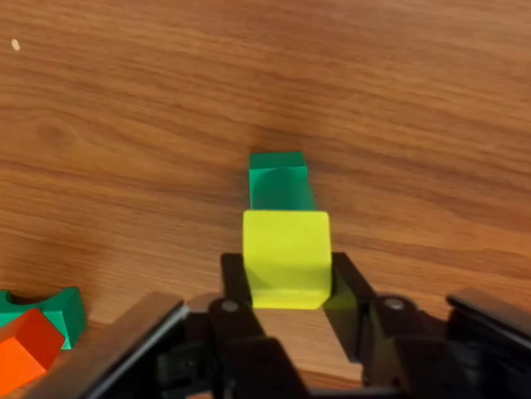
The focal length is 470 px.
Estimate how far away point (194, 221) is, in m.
0.30
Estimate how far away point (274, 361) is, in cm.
9.6
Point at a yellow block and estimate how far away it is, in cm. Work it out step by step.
Position in the image: (287, 257)
Edge pixels: (287, 211), (287, 308)
Size in pixels = 308 − 211 = 97 px
Actual size ≈ 3.4 cm
Distance = focal length × actual size / size in pixels = 470 × 3.4 / 97 = 16.5 cm
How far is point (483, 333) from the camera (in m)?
0.12
